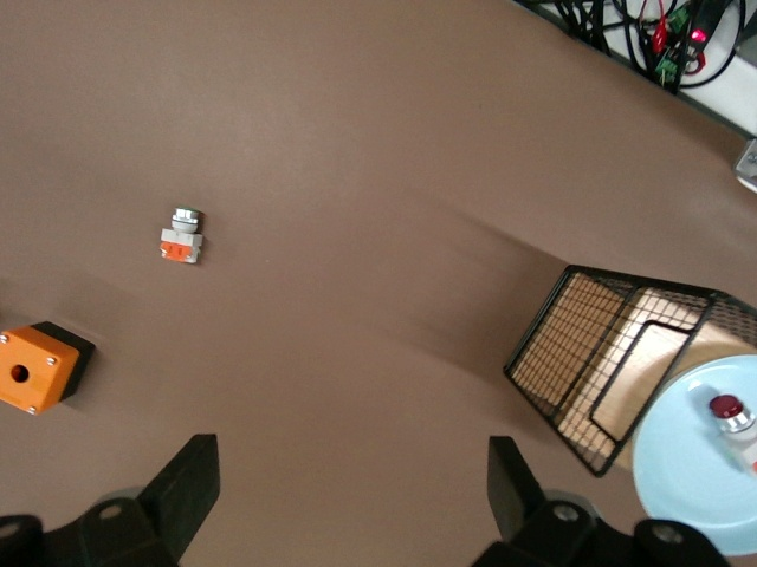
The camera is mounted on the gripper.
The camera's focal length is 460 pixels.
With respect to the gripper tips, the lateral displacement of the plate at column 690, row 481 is two hundred ninety-three millimetres to the right.
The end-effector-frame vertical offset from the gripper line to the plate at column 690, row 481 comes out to one hundred thirty-seven millimetres down.
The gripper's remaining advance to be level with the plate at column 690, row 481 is two hundred forty-two millimetres.
